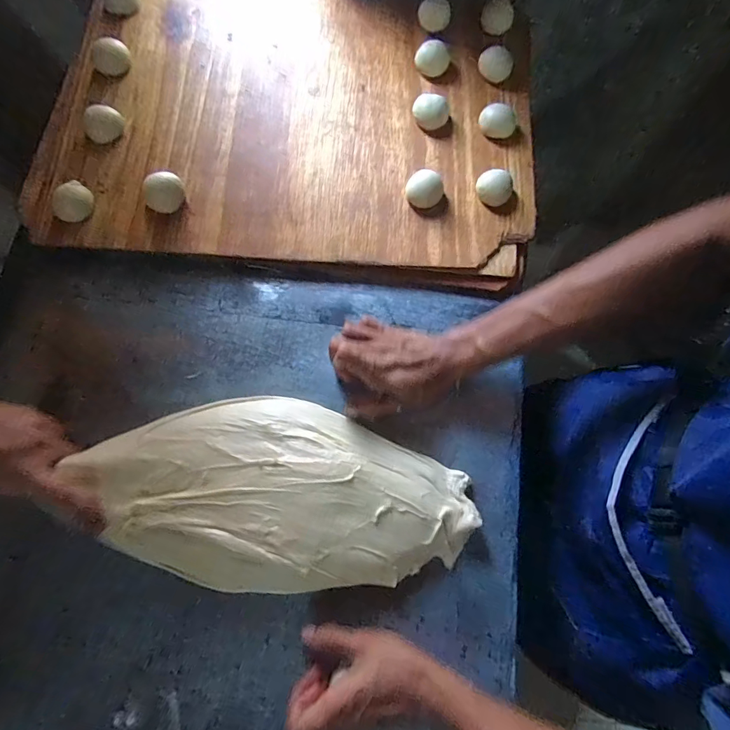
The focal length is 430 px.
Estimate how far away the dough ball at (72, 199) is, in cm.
49.7
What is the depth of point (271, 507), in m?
0.408
